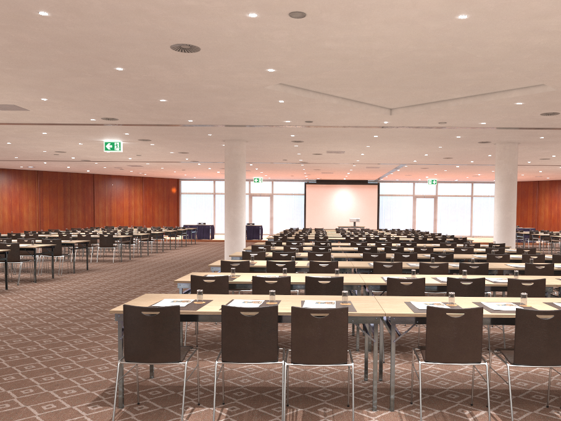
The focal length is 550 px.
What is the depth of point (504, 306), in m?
4.87
